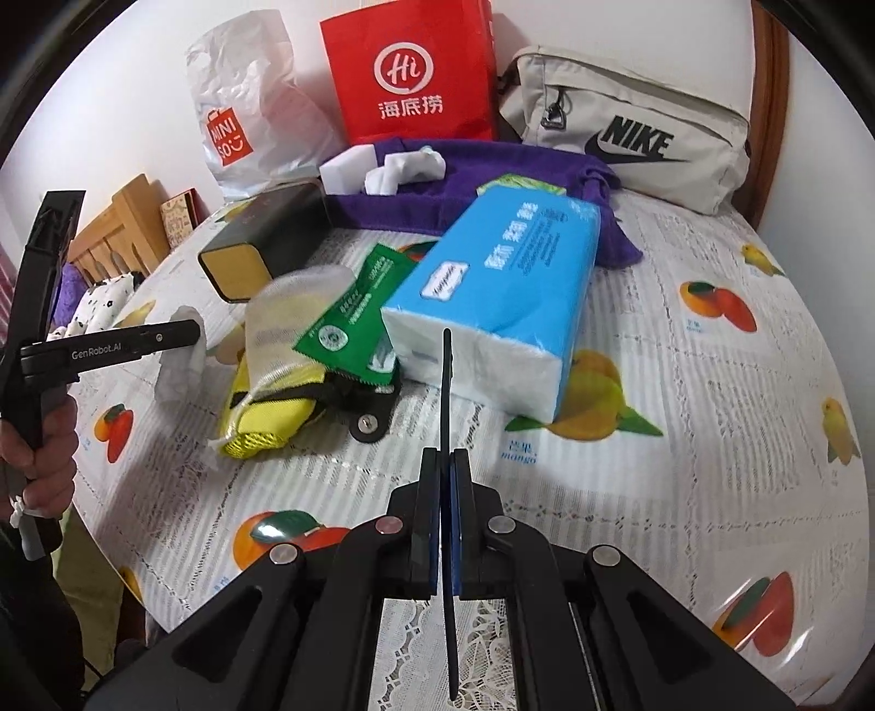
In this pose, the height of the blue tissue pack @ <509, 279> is 6.0 cm.
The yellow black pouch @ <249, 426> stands 3.2 cm high.
